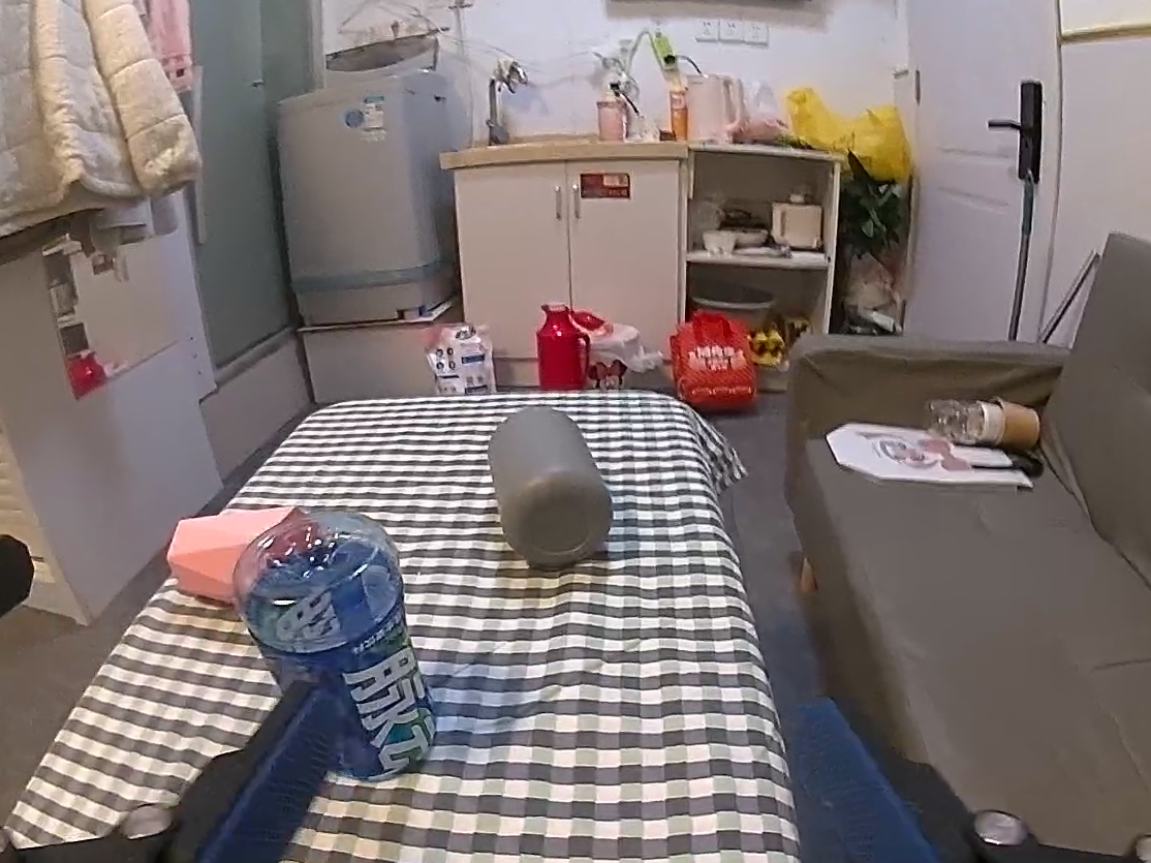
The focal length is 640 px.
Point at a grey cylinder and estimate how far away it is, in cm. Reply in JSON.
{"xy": [550, 485], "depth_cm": 38.1}
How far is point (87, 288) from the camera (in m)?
1.037
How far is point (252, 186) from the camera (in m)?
1.659
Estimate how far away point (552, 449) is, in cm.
40.8
